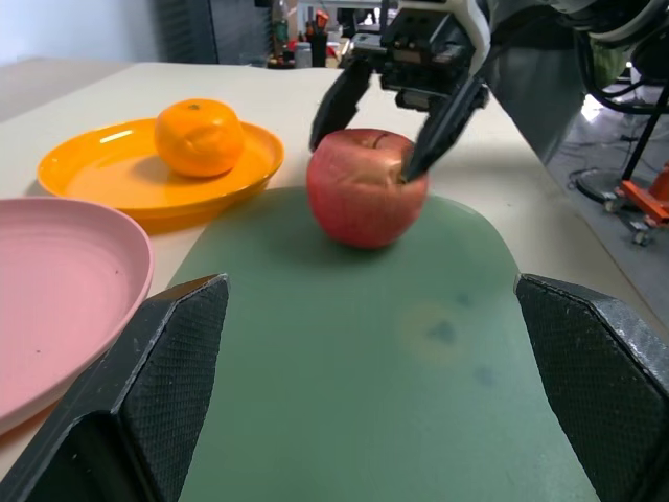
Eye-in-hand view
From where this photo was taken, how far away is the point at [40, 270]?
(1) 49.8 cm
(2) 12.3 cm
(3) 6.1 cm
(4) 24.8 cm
4
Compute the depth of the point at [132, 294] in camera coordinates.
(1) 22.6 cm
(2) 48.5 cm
1
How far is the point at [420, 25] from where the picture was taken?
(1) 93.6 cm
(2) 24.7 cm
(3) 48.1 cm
2
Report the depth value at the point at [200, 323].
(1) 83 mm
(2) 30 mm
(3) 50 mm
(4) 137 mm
1
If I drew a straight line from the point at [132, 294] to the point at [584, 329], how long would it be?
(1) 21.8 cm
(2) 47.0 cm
1
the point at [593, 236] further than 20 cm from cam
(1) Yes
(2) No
1
